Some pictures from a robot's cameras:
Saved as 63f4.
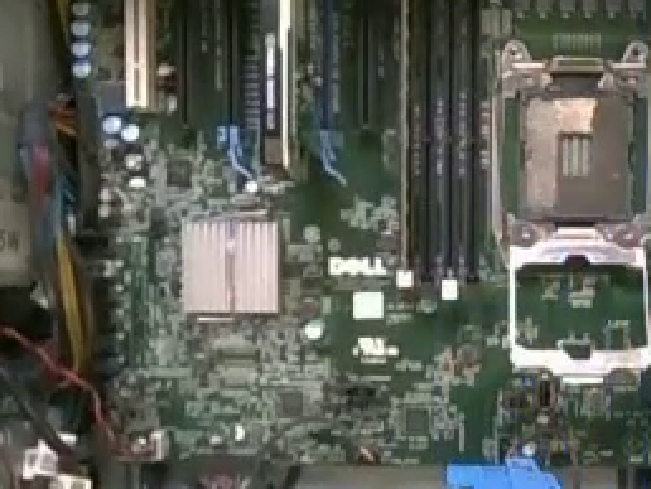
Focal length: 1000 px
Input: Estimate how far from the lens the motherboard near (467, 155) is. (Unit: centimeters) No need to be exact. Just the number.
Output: 46
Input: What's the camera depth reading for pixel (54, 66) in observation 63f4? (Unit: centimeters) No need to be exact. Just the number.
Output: 49
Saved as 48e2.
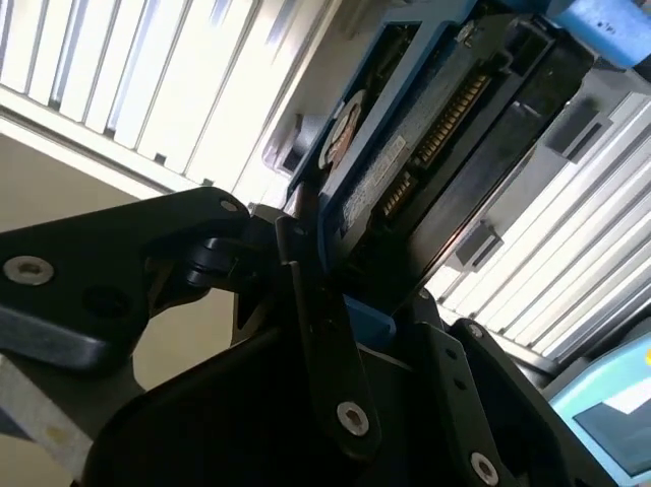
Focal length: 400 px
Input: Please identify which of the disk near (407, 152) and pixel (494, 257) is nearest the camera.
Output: disk near (407, 152)
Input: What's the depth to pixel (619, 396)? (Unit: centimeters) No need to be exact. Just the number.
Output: 40
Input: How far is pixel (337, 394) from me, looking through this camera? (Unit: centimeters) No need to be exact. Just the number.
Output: 7
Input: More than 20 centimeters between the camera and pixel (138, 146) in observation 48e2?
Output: yes
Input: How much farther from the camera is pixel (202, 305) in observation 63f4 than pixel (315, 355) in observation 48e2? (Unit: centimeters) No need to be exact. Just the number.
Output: 40
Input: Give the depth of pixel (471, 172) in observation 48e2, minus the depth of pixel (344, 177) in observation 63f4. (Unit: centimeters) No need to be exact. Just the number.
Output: -37
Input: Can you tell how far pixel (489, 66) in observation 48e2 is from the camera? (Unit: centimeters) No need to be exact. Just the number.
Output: 9
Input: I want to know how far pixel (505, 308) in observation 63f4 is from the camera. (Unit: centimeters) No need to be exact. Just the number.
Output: 46
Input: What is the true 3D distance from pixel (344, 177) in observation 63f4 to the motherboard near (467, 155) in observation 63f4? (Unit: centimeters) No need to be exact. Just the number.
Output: 6
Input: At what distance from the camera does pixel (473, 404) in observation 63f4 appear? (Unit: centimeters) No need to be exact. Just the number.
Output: 46
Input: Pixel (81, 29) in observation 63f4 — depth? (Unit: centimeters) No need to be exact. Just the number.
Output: 48
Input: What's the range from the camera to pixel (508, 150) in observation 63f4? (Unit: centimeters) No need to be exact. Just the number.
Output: 46
